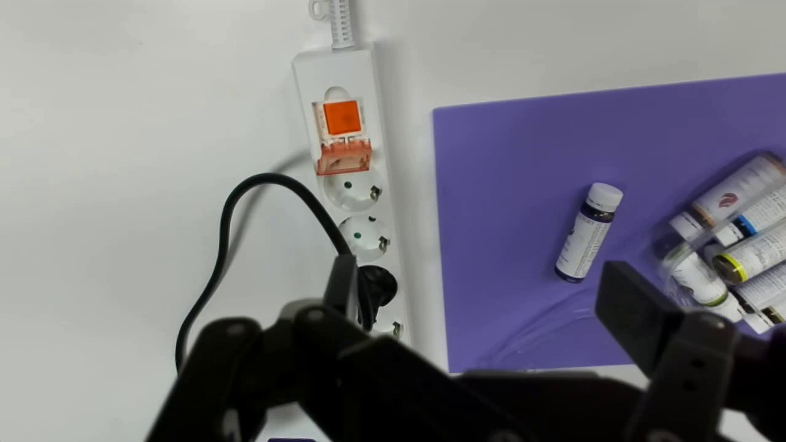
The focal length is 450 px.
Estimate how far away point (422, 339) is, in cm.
43.3
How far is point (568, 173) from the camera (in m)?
0.345
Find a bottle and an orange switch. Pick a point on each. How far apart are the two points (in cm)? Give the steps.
Bottle: at (596, 212), depth ≈ 33.7 cm
Orange switch: at (342, 112), depth ≈ 29.0 cm
Gap across the image ≈ 19.5 cm
Depth gap = 33.7 - 29.0 = 4.7 cm
Distance = √(gap across the image² + depth gap²) = √(19.5² + 4.7²) = 20.1 cm
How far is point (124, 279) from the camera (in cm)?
40.3
